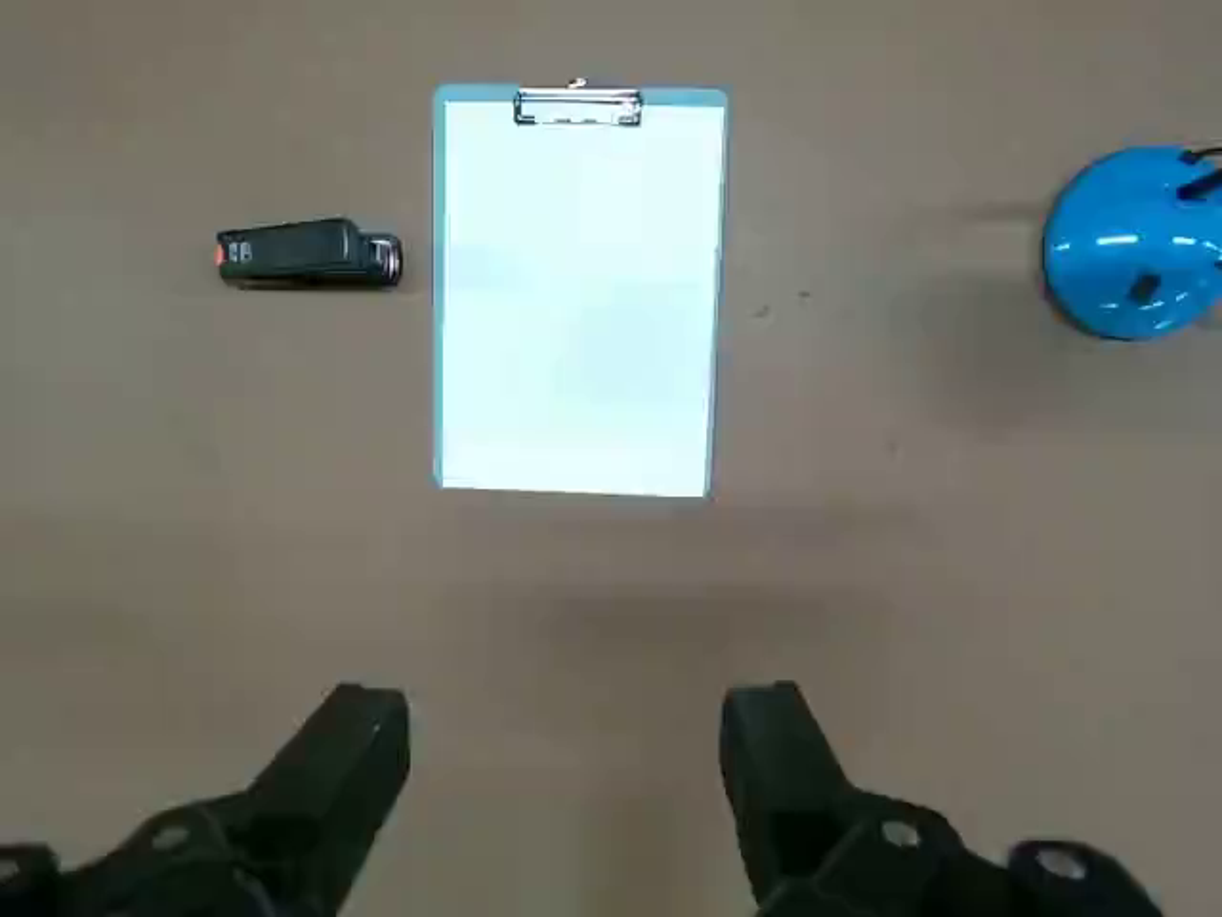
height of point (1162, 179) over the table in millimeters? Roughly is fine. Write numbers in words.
twenty-five millimetres

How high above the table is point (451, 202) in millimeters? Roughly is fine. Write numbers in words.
zero millimetres

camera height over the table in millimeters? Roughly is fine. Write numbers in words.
five hundred eighty-four millimetres

